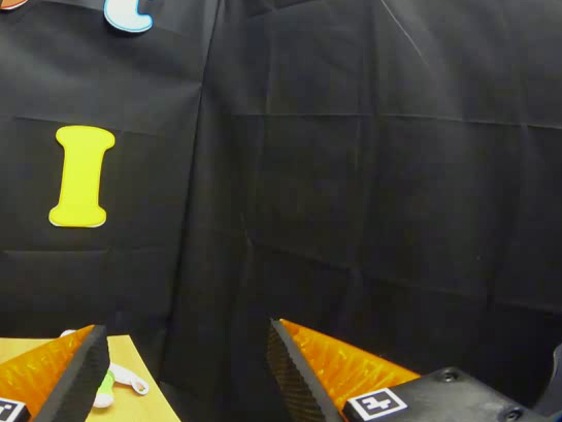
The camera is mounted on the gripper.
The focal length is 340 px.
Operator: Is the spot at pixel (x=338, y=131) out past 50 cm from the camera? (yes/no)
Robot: yes
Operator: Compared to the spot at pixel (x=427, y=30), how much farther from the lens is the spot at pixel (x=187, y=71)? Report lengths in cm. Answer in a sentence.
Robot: The spot at pixel (x=187, y=71) is 35.1 cm farther back.
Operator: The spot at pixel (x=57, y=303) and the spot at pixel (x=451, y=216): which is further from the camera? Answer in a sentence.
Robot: It would be the spot at pixel (x=57, y=303).
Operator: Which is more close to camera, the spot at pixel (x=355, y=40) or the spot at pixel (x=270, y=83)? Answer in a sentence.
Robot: It's the spot at pixel (x=355, y=40).
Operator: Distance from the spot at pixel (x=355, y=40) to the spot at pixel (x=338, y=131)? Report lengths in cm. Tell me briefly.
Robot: Around 25.4 cm.
